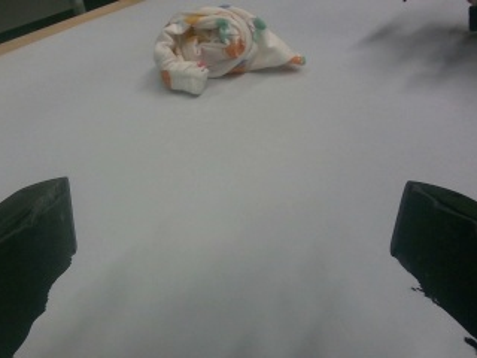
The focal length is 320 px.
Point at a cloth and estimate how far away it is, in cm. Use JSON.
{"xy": [219, 46], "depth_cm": 28.8}
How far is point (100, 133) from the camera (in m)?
0.265
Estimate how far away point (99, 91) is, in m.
0.314
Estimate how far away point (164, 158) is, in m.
0.239
